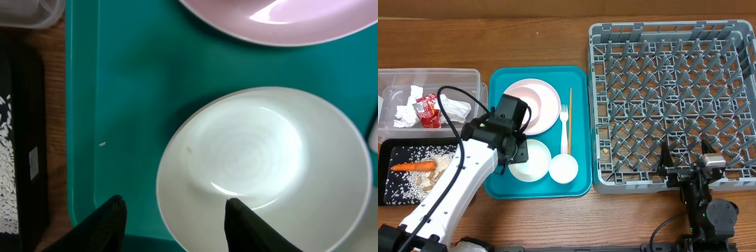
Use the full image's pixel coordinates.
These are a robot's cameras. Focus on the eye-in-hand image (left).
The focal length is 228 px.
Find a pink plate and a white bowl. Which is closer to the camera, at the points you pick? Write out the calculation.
Pink plate: at (288, 21), depth ≈ 14.3 cm
White bowl: at (266, 168), depth ≈ 16.8 cm
Compare the depths: 14.3 < 16.8
Answer: pink plate
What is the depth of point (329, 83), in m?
0.155
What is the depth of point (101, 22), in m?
0.155
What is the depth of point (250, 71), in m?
0.156
